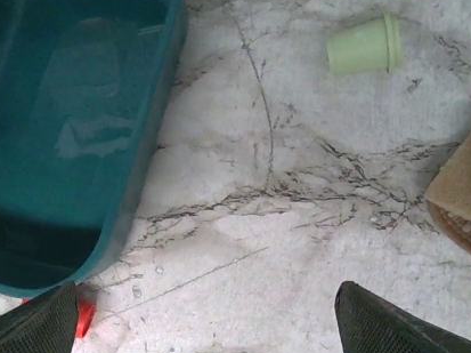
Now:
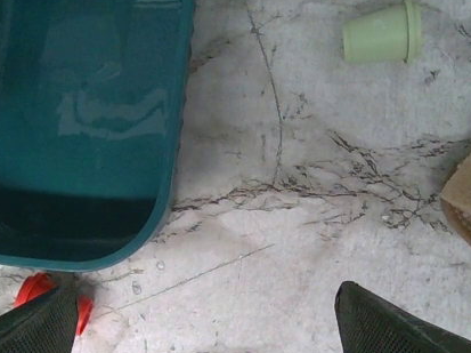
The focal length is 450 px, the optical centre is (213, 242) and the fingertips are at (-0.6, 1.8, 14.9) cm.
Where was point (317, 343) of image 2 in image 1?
[311, 342]
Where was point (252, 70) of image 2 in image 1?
[243, 83]
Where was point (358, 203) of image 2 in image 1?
[347, 206]
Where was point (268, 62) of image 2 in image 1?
[258, 75]
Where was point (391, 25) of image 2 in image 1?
[372, 38]
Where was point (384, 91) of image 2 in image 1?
[369, 100]
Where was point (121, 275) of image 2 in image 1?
[122, 280]
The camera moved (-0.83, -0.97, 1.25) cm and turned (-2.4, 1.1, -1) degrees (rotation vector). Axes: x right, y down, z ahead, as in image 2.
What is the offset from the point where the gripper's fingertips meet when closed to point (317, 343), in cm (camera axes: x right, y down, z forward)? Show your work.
Match in image 1: (311, 342)
Lens distortion: small
Without the rotation = (311, 342) rotated by (2.4, -1.1, 1) degrees = (300, 324)
Disparity in y = 324 − 343 = -19 px
Pixels from centre = 324 − 242 = 82 px
Depth = (focal length × move down − pixels from centre × move ahead) / disparity = (450 × (-0.97) − 82 × 1.25) / (-19) = (-436.5 − 102.5) / (-19) = -539 / (-19) = 28.4 cm
Right of the camera = (x − centre x) × depth / focal length = (317 − 213) × 28.4 / 450 = 6.6 cm
Down from the camera = (y − centre y) × depth / focal length = (343 − 242) × 28.4 / 450 = 6.4 cm
Offset = (right, down, depth) − fingertips = (6.6, 6.4, 28.4) − (-0.6, 1.8, 14.9) = (7.2, 4.6, 13.5) cm
Between the fingers? no
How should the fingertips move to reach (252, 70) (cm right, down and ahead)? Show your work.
Match in image 1: (243, 83)
Lens distortion: small
Without the rotation = (243, 83) rotated by (2.4, -1.1, 1) degrees = (238, 62)
Disparity in x = 238 − 252 = -14 px
Pixels from centre = 238 − 213 = 25 px
Depth = (focal length × move right − pixels from centre × move ahead) / disparity = (450 × (-0.83) − 25 × 1.25) / (-14) = (-373.5 − 31.25) / (-14) = -404.75 / (-14) = 28.9 cm
Right of the camera = (x − centre x) × depth / focal length = (252 − 213) × 28.9 / 450 = 2.5 cm
Down from the camera = (y − centre y) × depth / focal length = (70 − 242) × 28.9 / 450 = -11.0 cm
Offset = (right, down, depth) − fingertips = (2.5, -11.0, 28.9) − (-0.6, 1.8, 14.9) = (3.1, -12.8, 14.0) cm
Between the fingers? no
